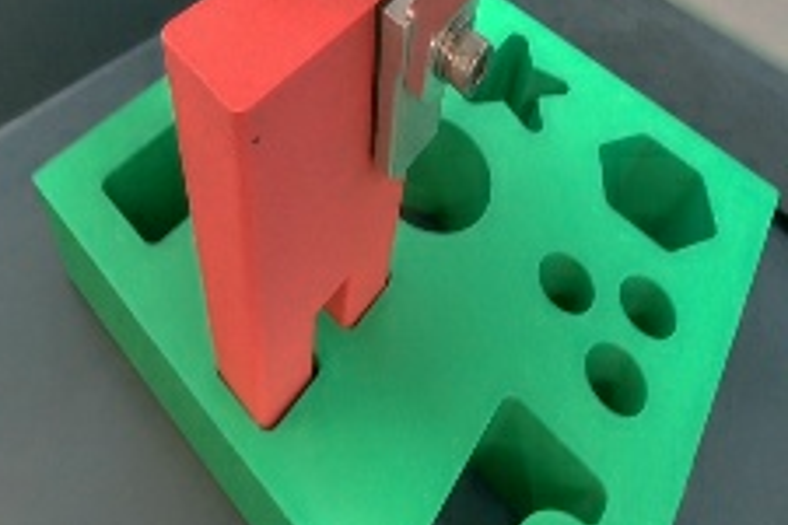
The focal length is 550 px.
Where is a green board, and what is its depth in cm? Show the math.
Position in the image: (495, 456)
Edge pixels: (228, 488), (703, 141)
Span in pixels = sqrt((703 - 228)^2 + (488 - 141)^2) = 588 px
Actual span: about 23.8 cm
Distance from the camera = focal length * actual span / span in pixels = 550 * 23.8 / 588 = 22.3 cm
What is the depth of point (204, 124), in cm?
10.7
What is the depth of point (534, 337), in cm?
19.3
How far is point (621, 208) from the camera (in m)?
0.28
